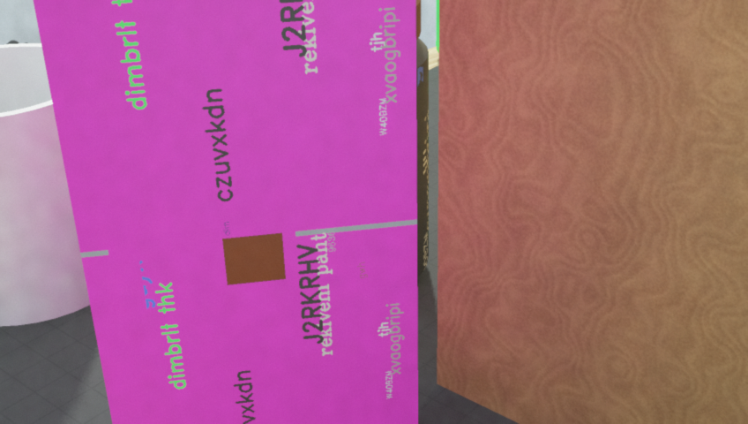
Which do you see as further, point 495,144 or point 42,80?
point 42,80

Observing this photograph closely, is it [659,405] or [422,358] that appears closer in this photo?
[659,405]

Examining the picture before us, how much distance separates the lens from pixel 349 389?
220 millimetres

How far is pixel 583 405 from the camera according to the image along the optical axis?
27.6cm

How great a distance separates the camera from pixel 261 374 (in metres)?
0.215

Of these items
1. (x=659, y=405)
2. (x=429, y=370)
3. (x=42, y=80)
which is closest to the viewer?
(x=659, y=405)

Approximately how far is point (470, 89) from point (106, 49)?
0.109 metres

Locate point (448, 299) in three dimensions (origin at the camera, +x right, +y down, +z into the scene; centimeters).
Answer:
(2.1, 2.5, 29.5)

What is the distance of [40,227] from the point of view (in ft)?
1.091

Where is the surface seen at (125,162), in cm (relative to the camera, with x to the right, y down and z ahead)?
(-4.6, -0.9, 18.8)

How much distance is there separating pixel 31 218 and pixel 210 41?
0.572ft

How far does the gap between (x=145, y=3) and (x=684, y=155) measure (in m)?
0.123

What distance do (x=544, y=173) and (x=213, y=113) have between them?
100mm

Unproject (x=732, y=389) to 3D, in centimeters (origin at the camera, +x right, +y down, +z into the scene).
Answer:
(8.5, 4.2, 24.3)

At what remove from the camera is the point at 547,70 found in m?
0.242

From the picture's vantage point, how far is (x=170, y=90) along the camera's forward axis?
0.598 feet

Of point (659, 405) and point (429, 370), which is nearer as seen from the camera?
point (659, 405)

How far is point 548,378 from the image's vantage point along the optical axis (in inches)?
11.06

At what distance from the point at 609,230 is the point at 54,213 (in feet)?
0.598

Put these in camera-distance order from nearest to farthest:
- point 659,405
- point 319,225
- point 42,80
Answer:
point 319,225 → point 659,405 → point 42,80

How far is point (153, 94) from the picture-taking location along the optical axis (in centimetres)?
18.2

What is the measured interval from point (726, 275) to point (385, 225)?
0.084 meters

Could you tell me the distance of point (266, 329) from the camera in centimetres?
20.9
